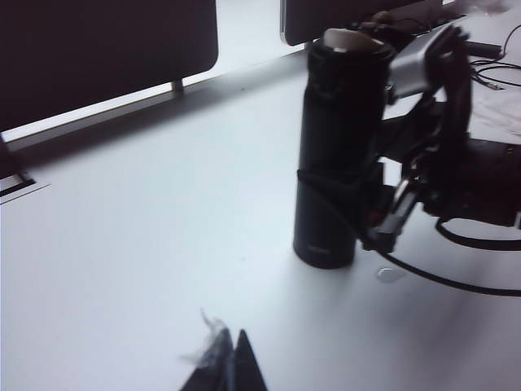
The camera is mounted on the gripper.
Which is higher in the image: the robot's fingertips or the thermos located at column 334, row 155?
The thermos located at column 334, row 155
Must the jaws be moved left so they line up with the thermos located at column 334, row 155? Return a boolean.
False
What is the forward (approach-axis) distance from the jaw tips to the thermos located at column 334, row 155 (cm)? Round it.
21 centimeters
